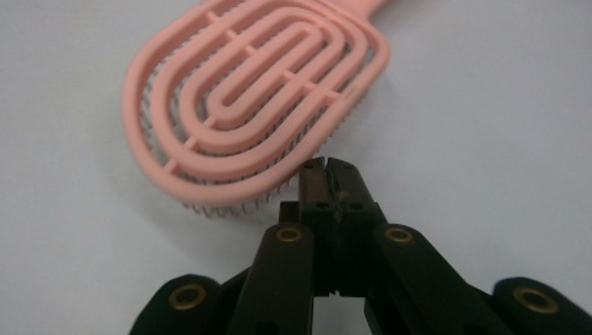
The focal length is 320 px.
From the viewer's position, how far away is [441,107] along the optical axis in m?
0.170

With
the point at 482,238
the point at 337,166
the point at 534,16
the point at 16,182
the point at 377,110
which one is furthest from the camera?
the point at 534,16

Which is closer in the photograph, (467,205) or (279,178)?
(279,178)

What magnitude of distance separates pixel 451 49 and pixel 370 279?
0.568 feet

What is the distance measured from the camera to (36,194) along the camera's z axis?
0.391 ft

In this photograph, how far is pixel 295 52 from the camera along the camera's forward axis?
12.5 cm

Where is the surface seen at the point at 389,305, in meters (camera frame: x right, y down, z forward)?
(0.019, 0.028, 0.064)

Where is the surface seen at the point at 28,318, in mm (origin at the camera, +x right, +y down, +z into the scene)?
(-88, 50, 102)

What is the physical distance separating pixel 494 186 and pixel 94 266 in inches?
6.95

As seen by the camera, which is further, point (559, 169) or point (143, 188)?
point (559, 169)

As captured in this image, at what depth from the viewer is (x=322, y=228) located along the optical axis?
0.075m

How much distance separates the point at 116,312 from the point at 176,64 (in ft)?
0.293

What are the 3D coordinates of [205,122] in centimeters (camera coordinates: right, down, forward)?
(-3.1, -1.6, 10.8)

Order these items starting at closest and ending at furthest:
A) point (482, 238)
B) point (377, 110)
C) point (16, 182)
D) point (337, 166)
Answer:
point (337, 166), point (16, 182), point (482, 238), point (377, 110)

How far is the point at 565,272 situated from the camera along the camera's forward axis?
13.9cm

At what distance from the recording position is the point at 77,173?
12.5cm

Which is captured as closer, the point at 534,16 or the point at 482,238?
the point at 482,238

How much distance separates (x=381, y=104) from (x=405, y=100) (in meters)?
0.014

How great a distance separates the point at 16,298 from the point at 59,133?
6.5cm

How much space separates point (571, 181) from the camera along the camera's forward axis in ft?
0.530

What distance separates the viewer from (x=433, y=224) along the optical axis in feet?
0.457

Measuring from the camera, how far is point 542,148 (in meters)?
0.168

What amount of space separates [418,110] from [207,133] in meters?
0.115
